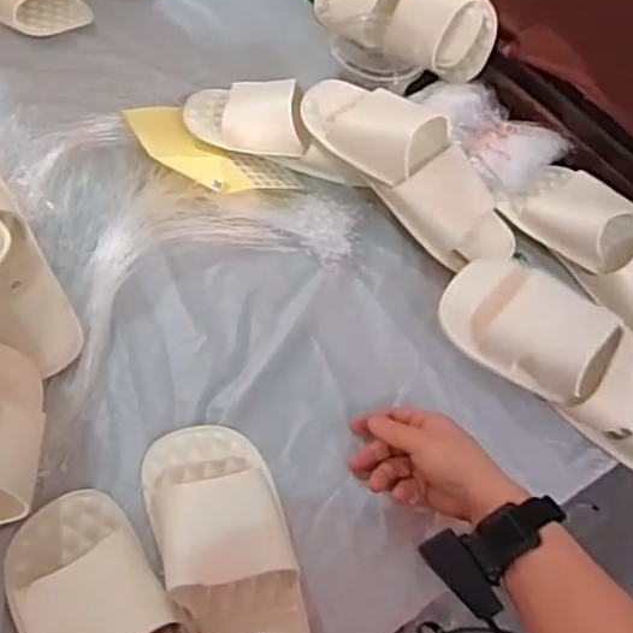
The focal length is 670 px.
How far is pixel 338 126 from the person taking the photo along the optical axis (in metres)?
0.73

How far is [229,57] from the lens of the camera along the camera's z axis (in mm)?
853

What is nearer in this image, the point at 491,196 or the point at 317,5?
the point at 491,196

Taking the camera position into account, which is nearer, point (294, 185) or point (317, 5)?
point (294, 185)

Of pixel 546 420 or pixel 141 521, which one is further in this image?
pixel 546 420

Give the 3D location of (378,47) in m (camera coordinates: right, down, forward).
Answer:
(0.074, -0.342, 0.887)

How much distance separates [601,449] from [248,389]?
33.7 cm

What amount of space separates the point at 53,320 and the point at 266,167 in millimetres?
307

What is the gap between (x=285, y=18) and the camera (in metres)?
0.91

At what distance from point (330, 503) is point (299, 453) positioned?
0.05 meters

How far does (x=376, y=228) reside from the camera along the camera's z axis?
0.76m

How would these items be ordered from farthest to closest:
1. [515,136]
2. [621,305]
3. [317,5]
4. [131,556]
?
[317,5]
[515,136]
[621,305]
[131,556]

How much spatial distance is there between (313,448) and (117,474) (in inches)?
7.16

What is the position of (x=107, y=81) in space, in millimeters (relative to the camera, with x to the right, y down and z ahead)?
(-261, -292, 810)

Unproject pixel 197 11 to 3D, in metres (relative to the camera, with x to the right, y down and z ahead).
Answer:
(-0.164, -0.414, 0.908)

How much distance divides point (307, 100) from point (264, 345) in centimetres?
27.9

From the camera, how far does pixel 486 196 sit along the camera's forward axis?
2.488ft

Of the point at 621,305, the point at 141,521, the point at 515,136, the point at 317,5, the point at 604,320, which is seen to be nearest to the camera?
the point at 141,521

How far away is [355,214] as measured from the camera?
76.0cm

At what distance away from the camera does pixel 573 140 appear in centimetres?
84.4

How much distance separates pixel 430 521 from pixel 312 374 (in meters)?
0.17

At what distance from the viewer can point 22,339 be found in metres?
0.61

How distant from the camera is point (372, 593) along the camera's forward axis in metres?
0.57
